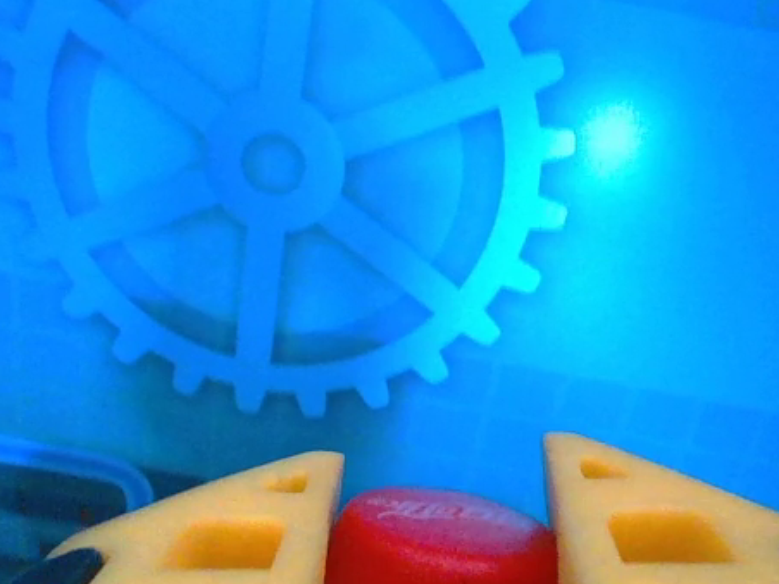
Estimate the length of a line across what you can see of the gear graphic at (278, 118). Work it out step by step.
Real size: about 26.4 cm
Endpoints: (36, 226), (516, 14)
Apparent size = sqrt((516 - 36)^2 + (226 - 14)^2) = 525 px
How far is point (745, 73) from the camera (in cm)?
30.8
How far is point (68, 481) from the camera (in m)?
0.400
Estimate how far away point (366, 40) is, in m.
0.312
